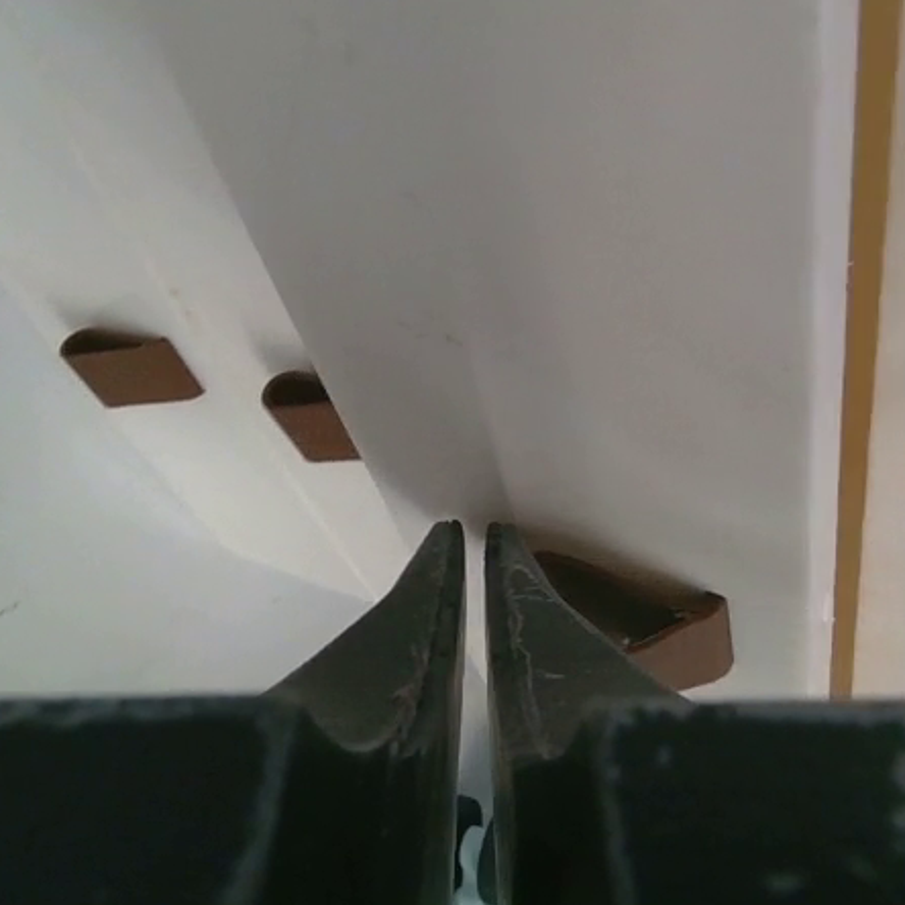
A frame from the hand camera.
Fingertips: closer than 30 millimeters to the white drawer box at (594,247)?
no
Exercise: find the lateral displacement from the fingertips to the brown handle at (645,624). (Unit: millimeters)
right: 28 millimeters
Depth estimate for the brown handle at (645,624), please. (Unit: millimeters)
143 millimeters
